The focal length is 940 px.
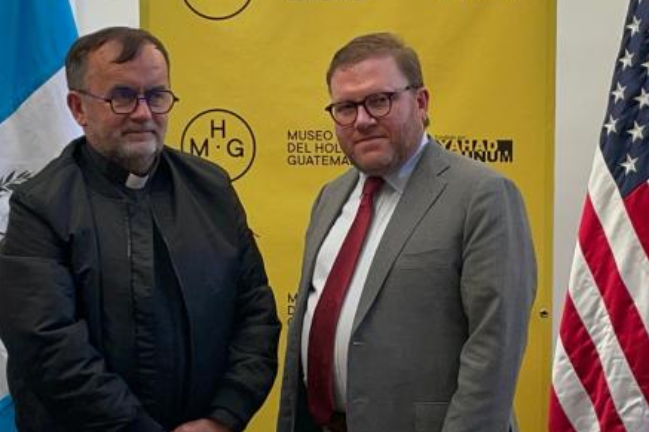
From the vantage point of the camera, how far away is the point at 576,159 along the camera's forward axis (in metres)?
2.90

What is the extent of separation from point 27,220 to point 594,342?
1.40 m

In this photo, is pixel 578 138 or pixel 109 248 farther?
pixel 578 138

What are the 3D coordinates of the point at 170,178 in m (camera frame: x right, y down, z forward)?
(-0.32, -0.08, 1.96)

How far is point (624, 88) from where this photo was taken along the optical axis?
2.37 m

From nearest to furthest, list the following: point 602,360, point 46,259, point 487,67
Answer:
point 46,259 < point 602,360 < point 487,67

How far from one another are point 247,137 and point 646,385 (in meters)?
1.35

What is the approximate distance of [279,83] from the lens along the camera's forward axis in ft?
9.32

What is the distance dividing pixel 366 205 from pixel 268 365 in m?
0.39

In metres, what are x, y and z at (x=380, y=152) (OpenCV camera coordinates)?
(0.11, -0.13, 1.86)

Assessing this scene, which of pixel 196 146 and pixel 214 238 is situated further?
pixel 196 146

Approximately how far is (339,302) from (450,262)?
244 millimetres

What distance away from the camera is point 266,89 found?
2.85 m

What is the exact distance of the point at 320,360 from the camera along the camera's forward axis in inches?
73.5

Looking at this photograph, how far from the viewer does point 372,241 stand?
1876 mm

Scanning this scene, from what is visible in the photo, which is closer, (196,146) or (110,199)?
(110,199)

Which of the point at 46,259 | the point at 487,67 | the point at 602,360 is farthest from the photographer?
the point at 487,67

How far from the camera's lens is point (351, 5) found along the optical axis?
2.81 meters

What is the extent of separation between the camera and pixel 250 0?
2840 millimetres

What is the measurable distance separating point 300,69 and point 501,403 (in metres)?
1.43

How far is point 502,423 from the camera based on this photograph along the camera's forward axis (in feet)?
5.65

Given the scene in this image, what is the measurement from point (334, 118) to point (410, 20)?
0.99 metres

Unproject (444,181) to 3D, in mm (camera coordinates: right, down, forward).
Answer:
(233, -66, 1825)
